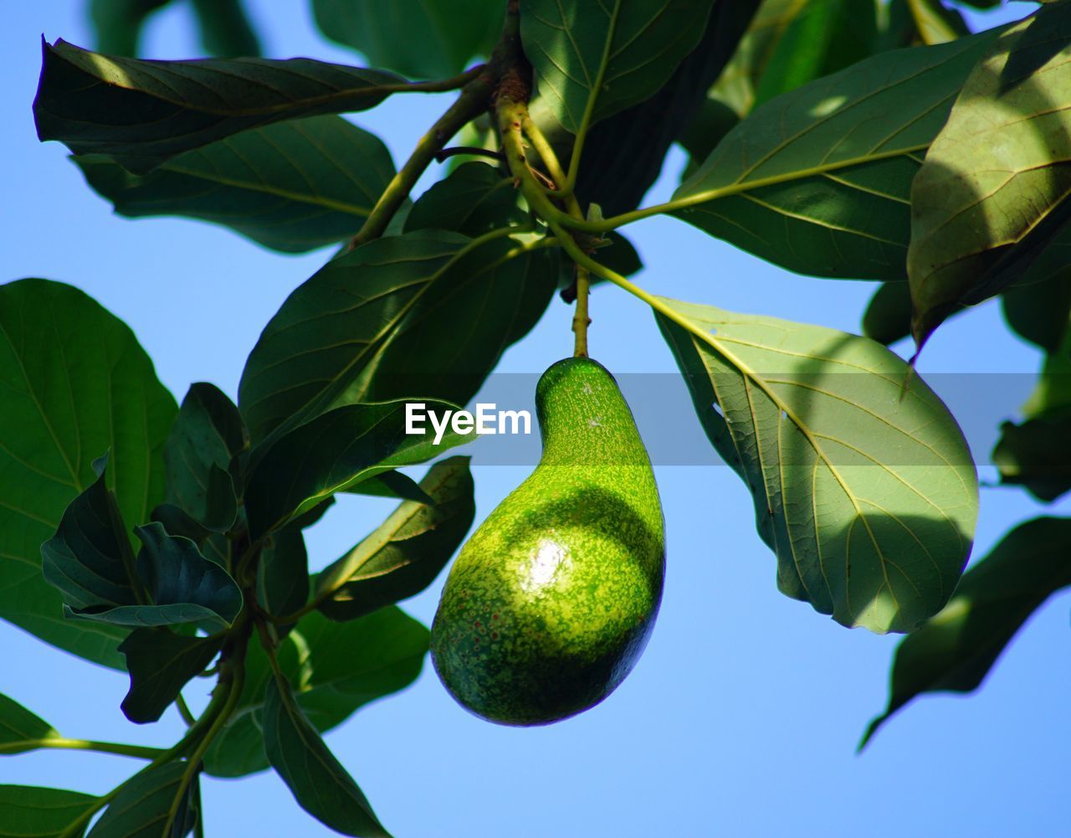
How wide is the green fruit on tree at (557,563), for grasping purposes, in cm? Answer in JSON.
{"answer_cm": 6.9}
Is the pale green leaf underside at (834,461)'s width under 4.4 centimetres? Answer in JSON.
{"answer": false}
Sanity check: how long is the fruit stem really, in cm? Answer in JSON.
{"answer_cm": 4.4}
how long is the thing, the pale green leaf underside at (834,461)
Use cm. Answer in JSON.
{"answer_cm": 15.3}
Edge to edge, how wide is the fruit stem, in cm? Answer in JSON.
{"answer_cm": 0.5}
What is the depth value of the fruit stem, in cm? Answer in JSON.
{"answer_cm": 62.0}
Give an estimate of the overall length of the green fruit on tree at (557,563). Use cm. Answer in JSON.
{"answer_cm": 12.3}
